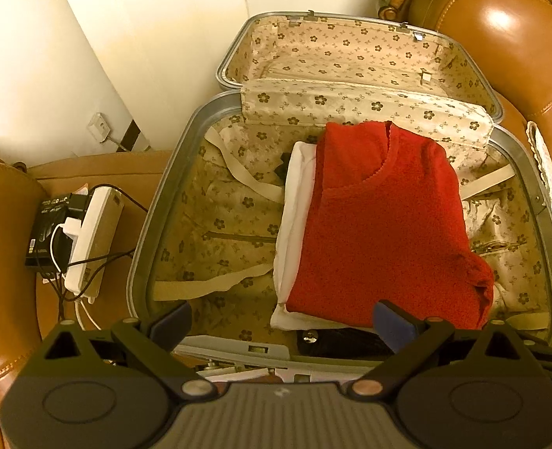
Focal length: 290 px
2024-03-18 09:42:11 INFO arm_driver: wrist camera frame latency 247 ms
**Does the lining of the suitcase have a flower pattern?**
Yes, it does.

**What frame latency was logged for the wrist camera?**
247 ms

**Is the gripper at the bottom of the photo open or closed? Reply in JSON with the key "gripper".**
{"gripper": "open"}

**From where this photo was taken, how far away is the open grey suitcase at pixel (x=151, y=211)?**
approximately 0.29 meters

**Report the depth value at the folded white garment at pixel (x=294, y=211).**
approximately 0.35 meters

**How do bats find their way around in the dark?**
Most bats make high-pitched calls and listen for the echoes.

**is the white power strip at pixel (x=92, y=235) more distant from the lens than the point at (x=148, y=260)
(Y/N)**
Y

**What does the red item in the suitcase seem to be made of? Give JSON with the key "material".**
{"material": "fabric"}

